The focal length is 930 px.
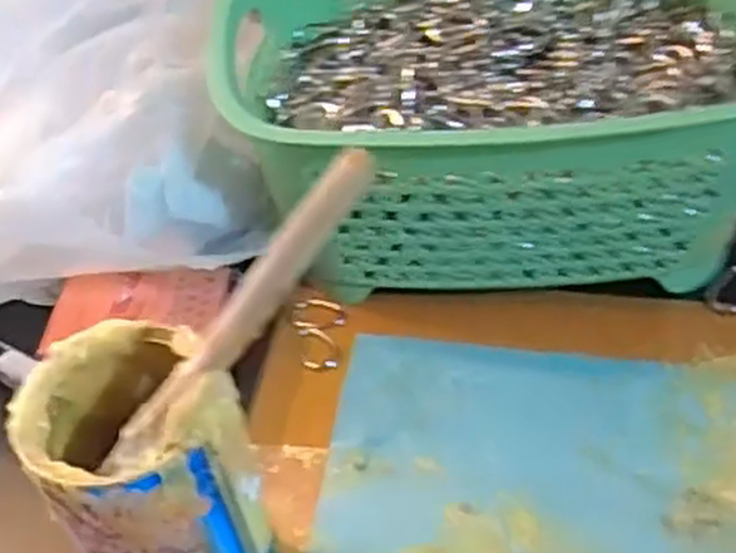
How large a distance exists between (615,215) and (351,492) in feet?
0.56

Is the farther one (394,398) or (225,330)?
(394,398)

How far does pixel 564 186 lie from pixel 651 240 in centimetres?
6.2

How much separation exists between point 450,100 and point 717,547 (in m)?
0.24

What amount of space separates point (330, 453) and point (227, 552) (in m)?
0.11

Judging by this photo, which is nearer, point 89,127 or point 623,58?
point 89,127

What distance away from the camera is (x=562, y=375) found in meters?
0.43

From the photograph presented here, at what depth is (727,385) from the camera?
41.7cm

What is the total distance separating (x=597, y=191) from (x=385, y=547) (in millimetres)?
178

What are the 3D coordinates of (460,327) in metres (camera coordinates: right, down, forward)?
(0.047, 0.026, 0.467)

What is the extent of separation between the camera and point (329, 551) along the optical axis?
1.248 feet

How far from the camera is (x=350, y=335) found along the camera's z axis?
468 mm

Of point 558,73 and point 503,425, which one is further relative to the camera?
point 558,73

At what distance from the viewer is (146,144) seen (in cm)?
43.9

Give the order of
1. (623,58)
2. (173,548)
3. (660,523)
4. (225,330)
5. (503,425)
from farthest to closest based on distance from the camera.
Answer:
(623,58)
(503,425)
(660,523)
(173,548)
(225,330)

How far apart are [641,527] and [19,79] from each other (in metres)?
0.38

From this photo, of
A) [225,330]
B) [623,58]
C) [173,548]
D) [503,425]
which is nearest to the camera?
[225,330]

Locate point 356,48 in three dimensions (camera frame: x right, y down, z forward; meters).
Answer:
(-0.006, -0.124, 0.513)

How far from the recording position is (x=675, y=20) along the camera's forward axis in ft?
1.68

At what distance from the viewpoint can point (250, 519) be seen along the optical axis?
318mm

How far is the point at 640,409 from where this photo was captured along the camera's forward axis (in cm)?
40.8

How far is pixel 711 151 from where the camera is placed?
39.7 centimetres

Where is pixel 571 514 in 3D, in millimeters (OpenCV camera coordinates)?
(83, 98, 375)
